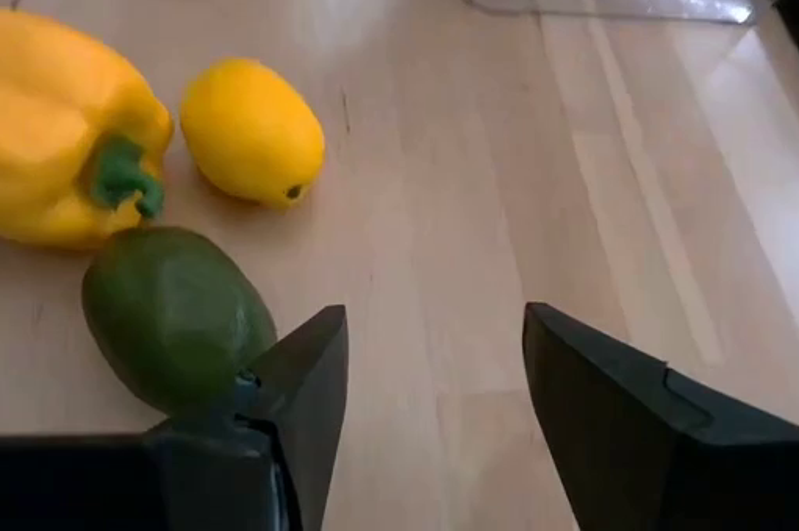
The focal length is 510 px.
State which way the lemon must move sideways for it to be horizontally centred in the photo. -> right
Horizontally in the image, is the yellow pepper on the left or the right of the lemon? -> left
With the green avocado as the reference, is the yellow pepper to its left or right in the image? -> left
